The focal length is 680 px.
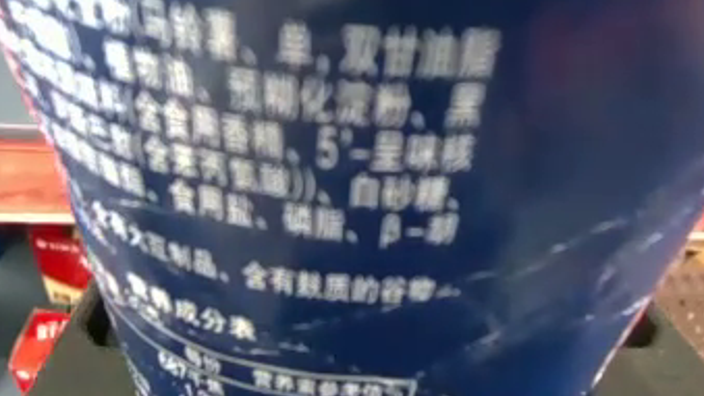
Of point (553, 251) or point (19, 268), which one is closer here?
point (553, 251)

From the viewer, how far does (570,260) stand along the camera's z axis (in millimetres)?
52

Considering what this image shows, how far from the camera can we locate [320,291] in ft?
0.168

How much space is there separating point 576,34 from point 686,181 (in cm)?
1.8

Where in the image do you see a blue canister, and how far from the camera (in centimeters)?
(364,61), 3.8 centimeters

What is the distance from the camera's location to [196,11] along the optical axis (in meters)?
0.037

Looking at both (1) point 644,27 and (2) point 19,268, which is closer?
(1) point 644,27

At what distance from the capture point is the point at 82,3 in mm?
39

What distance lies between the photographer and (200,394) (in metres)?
0.064

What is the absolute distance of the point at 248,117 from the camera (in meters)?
0.041

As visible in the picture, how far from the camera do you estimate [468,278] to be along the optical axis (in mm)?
51

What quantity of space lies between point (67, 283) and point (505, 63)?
0.662 meters

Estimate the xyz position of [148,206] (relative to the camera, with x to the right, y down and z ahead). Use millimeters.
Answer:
(-15, 1, 49)

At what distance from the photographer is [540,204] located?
4.7cm

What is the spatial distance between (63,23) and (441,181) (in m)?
0.026

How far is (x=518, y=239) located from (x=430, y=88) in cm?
1.5

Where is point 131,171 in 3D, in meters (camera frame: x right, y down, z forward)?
(-0.015, -0.002, 0.047)

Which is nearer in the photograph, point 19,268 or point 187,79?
point 187,79
